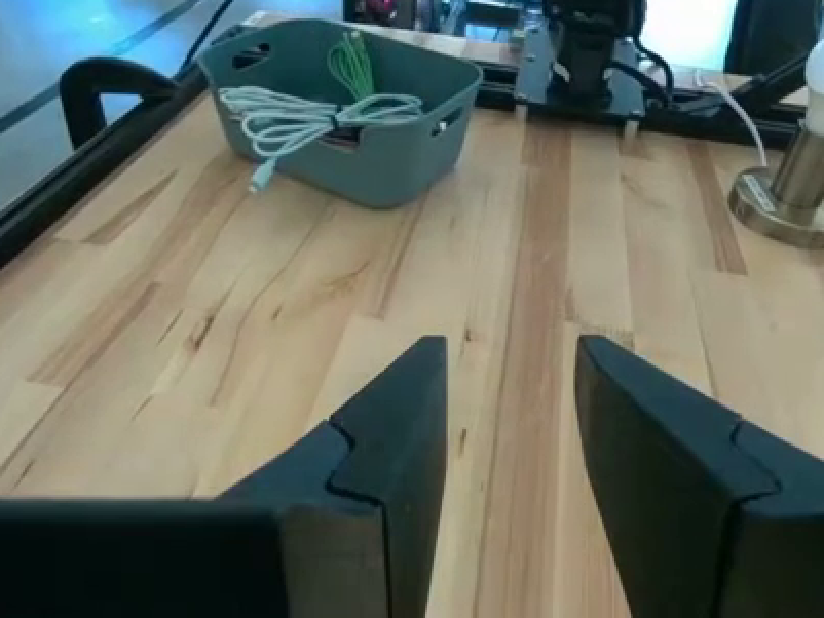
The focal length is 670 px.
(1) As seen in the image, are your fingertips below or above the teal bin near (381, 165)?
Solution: The fingertips appear below the teal bin near (381, 165) in the image.
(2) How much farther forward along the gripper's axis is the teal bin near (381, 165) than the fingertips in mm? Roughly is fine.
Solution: About 369 mm, forward only.
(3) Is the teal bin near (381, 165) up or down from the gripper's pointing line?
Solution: The gripper should go down.
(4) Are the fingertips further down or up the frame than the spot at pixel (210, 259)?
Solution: In the frame, the fingertips appear further down.
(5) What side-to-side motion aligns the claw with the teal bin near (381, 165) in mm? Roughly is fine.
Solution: Roughly 63 mm left.
